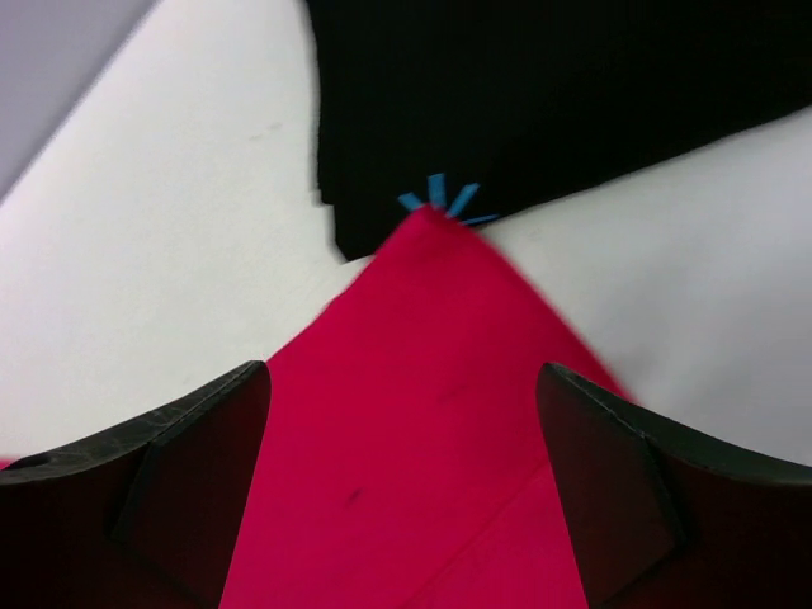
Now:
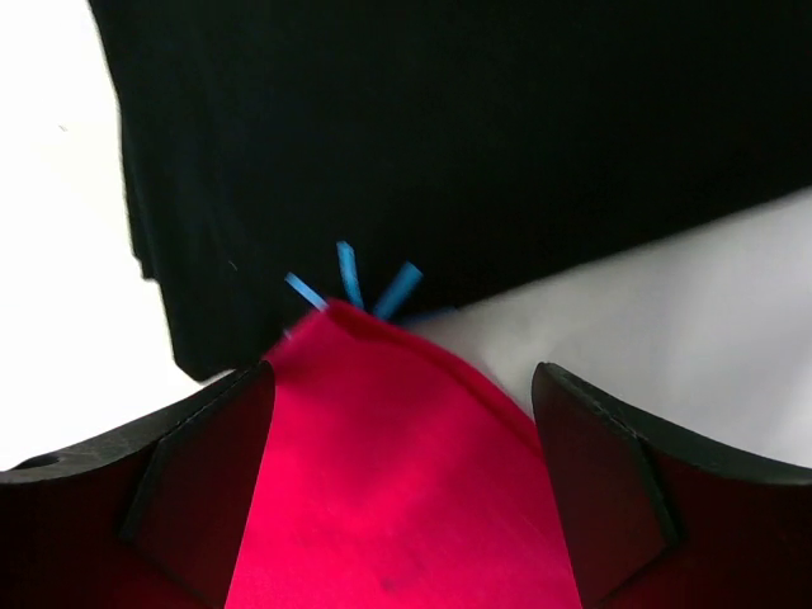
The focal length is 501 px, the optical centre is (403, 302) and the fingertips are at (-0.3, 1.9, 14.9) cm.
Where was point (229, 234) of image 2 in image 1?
[368, 166]
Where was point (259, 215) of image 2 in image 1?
[385, 156]
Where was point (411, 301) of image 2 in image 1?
[472, 205]
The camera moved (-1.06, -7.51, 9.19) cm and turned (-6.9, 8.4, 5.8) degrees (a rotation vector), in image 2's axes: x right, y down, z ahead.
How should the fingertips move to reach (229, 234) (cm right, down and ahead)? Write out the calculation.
Same point in image 1: (368, 166)
Lens distortion: small
Corrected for the turn = (368, 166) rotated by (6.9, -8.4, -5.8) degrees = (272, 103)
Parallax in y = 103 - 234 = -131 px
Pixels from centre = 103 - 302 = -199 px
Depth = (focal length * move down - pixels from centre * move ahead) / parallax = (501 * (-7.51) - (-199) * 9.19) / (-131) = (-3762.51 - (-1828.81)) / (-131) = -1933.7 / (-131) = 14.8 cm
Right of the camera = (x - centre x) * depth / focal length = (229 - 403) * 14.8 / 501 = -5.1 cm
Down from the camera = (y - centre y) * depth / focal length = (234 - 302) * 14.8 / 501 = -2.0 cm
Offset = (right, down, depth) - fingertips = (-5.1, -2.0, 14.8) - (-0.3, 1.9, 14.9) = (-4.8, -3.9, -0.1) cm
If I closed now, would that point be between the fingertips? no
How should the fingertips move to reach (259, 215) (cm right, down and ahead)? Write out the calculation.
Same point in image 1: (385, 156)
Lens distortion: small
Corrected for the turn = (385, 156) rotated by (6.9, -8.4, -5.8) degrees = (289, 91)
Parallax in y = 91 - 215 = -124 px
Pixels from centre = 91 - 302 = -211 px
Depth = (focal length * move down - pixels from centre * move ahead) / parallax = (501 * (-7.51) - (-211) * 9.19) / (-124) = (-3762.51 - (-1939.09)) / (-124) = -1823.42 / (-124) = 14.7 cm
Right of the camera = (x - centre x) * depth / focal length = (259 - 403) * 14.7 / 501 = -4.2 cm
Down from the camera = (y - centre y) * depth / focal length = (215 - 302) * 14.7 / 501 = -2.6 cm
Offset = (right, down, depth) - fingertips = (-4.2, -2.6, 14.7) - (-0.3, 1.9, 14.9) = (-3.9, -4.5, -0.2) cm
If I closed now, would that point be between the fingertips? no
